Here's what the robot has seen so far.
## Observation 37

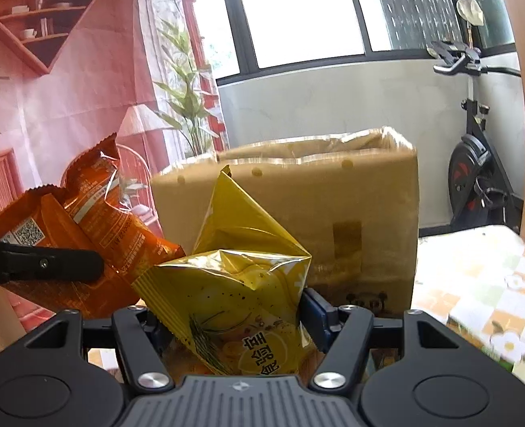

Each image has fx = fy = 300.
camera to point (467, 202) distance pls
~127.2 cm

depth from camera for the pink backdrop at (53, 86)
~84.0 cm

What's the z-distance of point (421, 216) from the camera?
~170.8 cm

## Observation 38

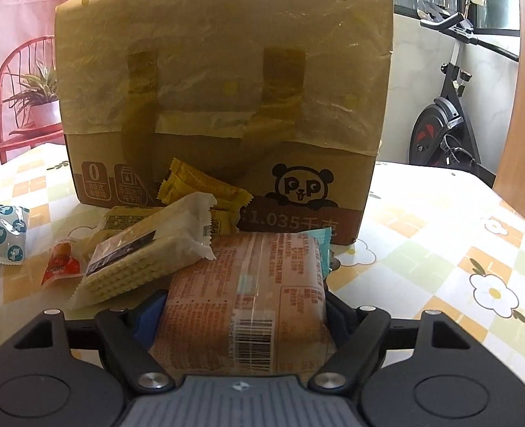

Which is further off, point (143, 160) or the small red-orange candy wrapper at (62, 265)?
point (143, 160)

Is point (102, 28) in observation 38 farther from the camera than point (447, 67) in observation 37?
no

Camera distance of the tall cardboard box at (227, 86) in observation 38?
~20.6 cm

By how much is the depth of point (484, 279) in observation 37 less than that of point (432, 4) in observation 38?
64.1 cm

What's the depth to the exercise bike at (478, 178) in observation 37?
~89.3 cm

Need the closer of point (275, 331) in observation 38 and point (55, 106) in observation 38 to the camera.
point (275, 331) in observation 38

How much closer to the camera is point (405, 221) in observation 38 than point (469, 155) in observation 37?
88.8 cm

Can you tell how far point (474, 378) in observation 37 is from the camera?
~4.6 cm

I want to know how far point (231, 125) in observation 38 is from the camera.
~21.8 cm

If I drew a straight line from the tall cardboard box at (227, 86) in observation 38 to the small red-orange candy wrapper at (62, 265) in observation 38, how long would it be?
~19.5 cm

